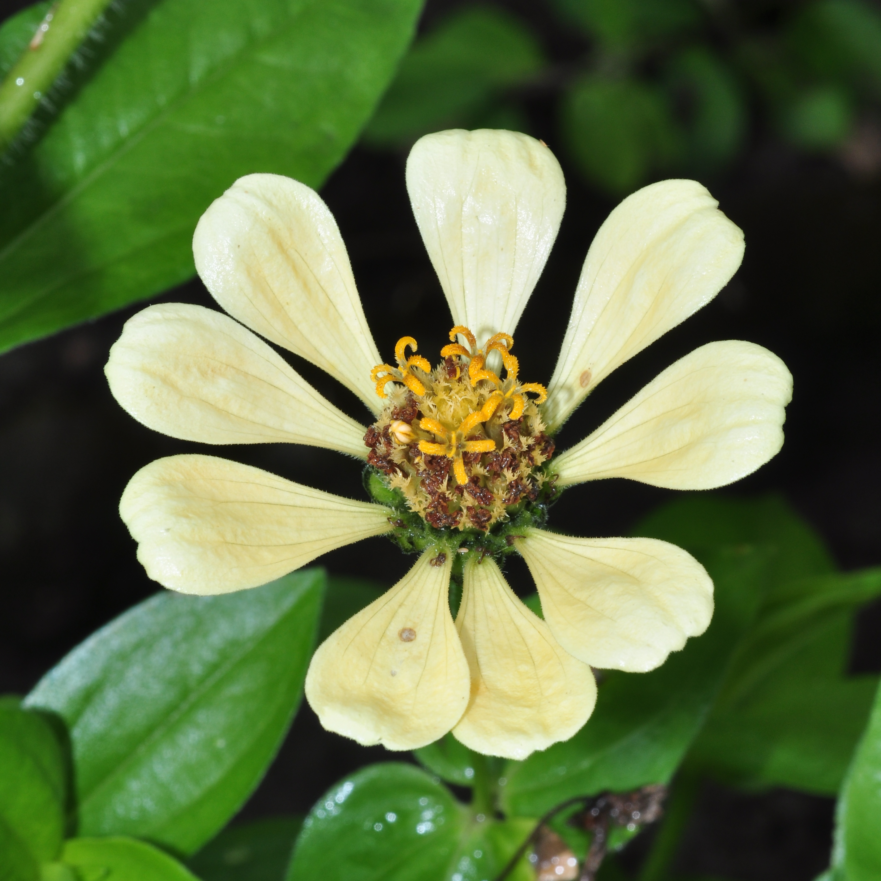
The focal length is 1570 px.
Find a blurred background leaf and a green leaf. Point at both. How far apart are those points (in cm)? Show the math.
Blurred background leaf: at (646, 706), depth ~ 12.9 cm
Green leaf: at (182, 706), depth ~ 12.9 cm
Offset across the image ~ 3.8 cm
Depth offset = 12.9 - 12.9 = 0.0 cm
Total distance = sqrt(offset across the image**2 + depth offset**2) = sqrt(3.8**2 + 0.0**2) = 3.8 cm
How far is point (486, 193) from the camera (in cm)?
12.7
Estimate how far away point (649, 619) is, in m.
0.106
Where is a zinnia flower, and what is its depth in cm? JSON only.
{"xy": [450, 437], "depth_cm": 12.9}
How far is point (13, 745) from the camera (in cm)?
12.1
